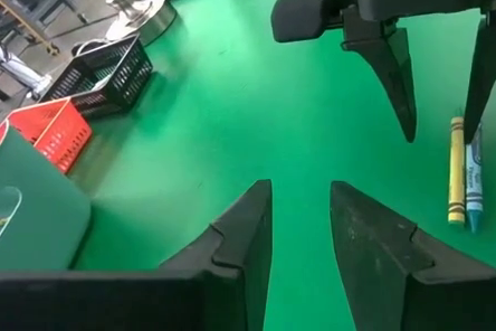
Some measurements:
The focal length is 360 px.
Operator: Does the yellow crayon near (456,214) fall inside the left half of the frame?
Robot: no
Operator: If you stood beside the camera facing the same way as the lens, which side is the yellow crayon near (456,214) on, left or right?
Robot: right
